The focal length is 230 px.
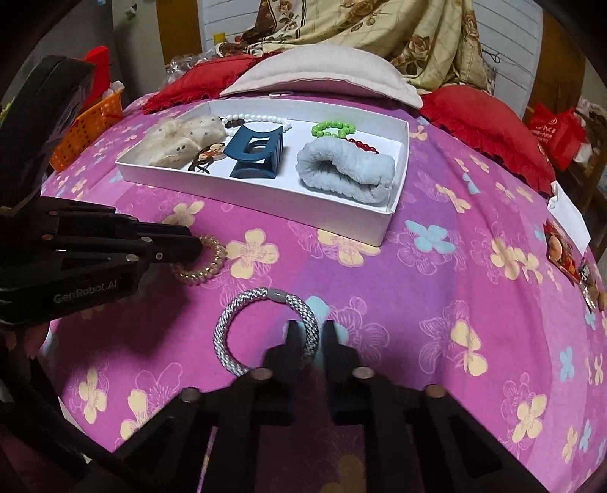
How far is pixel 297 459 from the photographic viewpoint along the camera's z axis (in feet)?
0.290

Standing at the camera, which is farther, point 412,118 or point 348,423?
point 412,118

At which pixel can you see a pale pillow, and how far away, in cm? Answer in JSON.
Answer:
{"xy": [323, 72], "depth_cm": 33.7}

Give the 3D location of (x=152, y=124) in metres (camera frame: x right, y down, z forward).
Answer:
(-0.346, -0.327, 0.369)

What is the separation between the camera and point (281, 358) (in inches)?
3.50

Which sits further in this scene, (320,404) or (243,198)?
(243,198)

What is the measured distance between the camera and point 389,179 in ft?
0.533

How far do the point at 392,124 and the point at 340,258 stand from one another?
0.735ft

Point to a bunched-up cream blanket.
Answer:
(379, 27)

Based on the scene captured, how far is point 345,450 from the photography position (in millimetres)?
91

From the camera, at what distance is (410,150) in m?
0.251

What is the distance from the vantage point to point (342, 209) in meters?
0.146

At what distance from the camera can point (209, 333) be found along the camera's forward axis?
12.7 cm

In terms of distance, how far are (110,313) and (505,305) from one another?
12.01 inches

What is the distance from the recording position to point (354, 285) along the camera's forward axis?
145 millimetres

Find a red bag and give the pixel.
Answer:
(554, 132)

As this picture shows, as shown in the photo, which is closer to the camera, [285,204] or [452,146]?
[285,204]

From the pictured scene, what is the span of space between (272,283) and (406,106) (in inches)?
17.91

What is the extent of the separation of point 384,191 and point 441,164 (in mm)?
144

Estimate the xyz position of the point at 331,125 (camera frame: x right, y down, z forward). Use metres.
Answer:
(0.035, -0.197, 0.276)

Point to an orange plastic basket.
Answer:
(87, 128)

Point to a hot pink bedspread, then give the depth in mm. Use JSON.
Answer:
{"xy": [436, 284], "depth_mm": 143}
